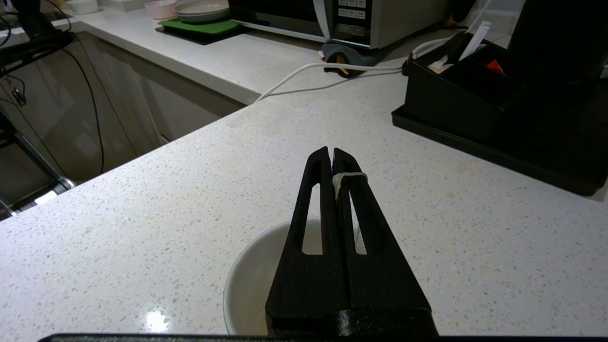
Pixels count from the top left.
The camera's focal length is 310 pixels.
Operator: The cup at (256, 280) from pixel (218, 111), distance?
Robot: approx. 65.8 cm
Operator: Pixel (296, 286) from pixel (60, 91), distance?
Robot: approx. 157.8 cm
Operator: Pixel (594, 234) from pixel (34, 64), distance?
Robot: approx. 160.7 cm
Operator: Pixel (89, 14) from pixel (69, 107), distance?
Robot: approx. 39.2 cm
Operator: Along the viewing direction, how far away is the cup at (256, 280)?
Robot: approx. 17.5 cm
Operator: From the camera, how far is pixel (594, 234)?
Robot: approx. 28.2 cm
